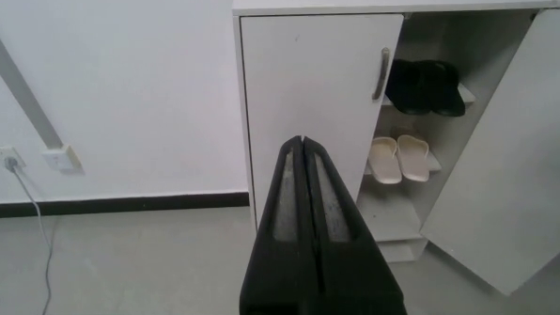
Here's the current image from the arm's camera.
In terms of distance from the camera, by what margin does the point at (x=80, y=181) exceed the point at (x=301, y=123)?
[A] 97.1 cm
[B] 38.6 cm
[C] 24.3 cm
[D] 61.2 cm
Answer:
[B] 38.6 cm
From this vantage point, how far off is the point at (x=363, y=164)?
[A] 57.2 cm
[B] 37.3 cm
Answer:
[A] 57.2 cm
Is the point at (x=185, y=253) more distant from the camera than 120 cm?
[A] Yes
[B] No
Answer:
[B] No
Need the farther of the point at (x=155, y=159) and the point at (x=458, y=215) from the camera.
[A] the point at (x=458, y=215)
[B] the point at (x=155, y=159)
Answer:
[B] the point at (x=155, y=159)
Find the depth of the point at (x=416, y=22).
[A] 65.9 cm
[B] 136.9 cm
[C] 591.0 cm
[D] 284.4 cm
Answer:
[A] 65.9 cm
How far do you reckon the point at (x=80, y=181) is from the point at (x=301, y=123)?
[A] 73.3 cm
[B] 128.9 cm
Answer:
[A] 73.3 cm
